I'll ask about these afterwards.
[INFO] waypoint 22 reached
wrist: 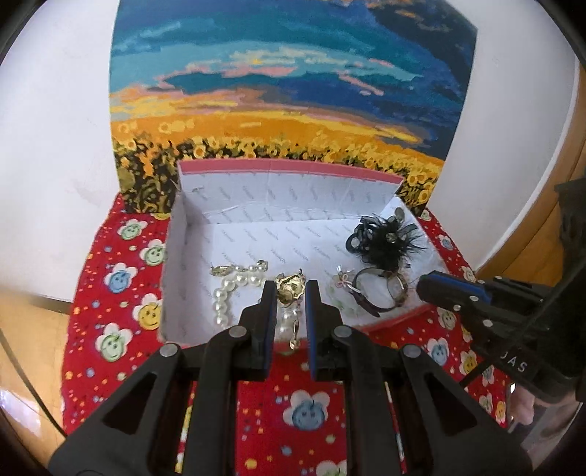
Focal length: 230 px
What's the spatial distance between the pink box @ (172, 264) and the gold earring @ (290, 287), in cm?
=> I'd say 11.4cm.
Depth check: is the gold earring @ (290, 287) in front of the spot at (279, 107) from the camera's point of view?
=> Yes
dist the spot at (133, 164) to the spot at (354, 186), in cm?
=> Around 27.5cm.
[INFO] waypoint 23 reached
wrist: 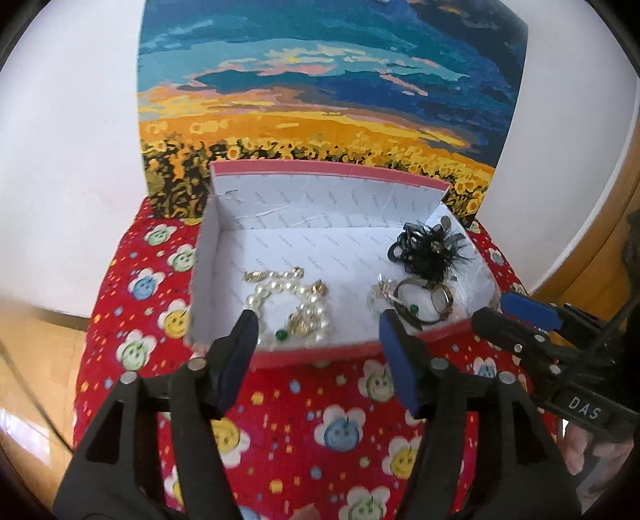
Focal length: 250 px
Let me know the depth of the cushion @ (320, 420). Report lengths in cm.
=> 15.3cm from the camera.
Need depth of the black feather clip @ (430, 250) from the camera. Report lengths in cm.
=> Roughly 24.3cm.
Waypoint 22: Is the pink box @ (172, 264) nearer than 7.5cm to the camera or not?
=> No
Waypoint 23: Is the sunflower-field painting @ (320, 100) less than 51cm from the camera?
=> Yes
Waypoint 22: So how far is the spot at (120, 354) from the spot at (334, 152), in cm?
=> 32.0cm or so.
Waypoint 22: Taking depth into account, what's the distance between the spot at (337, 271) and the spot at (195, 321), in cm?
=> ~15.8cm
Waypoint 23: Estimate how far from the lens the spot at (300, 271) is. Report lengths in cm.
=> I'd estimate 24.1cm.
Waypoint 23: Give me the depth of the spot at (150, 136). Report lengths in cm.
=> That's 20.3cm.
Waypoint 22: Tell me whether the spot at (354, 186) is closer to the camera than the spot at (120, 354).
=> No
